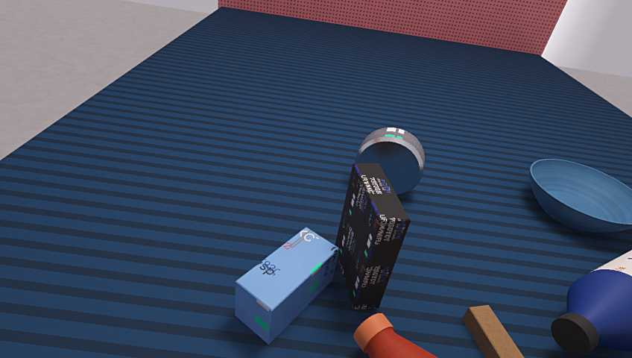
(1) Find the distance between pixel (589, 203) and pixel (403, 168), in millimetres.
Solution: 294
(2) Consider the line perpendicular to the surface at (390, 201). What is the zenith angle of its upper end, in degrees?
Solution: 0
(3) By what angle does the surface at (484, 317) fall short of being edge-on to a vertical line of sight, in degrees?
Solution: 90
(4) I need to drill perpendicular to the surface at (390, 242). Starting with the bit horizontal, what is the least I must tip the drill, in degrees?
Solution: 0
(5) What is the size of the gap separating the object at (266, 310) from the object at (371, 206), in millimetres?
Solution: 12
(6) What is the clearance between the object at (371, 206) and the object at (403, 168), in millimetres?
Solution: 104
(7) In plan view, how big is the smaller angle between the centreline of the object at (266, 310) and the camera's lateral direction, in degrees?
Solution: 52
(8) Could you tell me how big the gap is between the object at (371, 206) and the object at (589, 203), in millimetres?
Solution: 255
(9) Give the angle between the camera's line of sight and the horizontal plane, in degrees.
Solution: 35
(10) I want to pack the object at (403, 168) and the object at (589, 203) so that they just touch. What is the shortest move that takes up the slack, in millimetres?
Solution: 149
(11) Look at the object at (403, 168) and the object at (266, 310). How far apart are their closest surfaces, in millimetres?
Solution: 147
